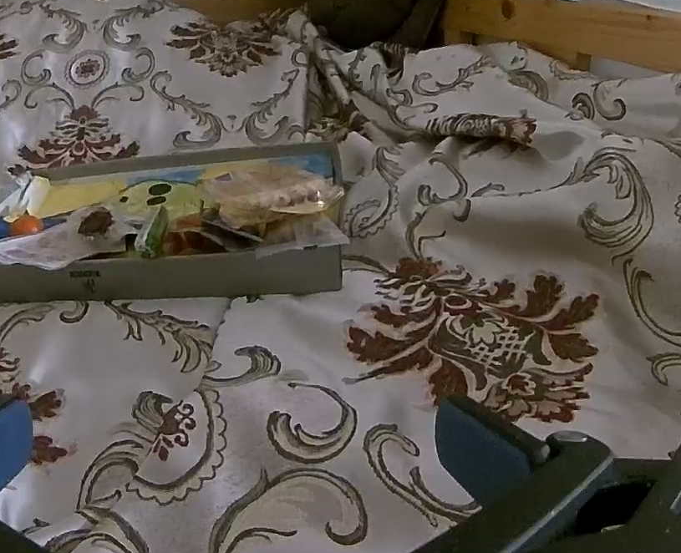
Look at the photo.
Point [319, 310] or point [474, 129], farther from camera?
Point [474, 129]
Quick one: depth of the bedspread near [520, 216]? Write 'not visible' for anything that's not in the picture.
About 431 mm
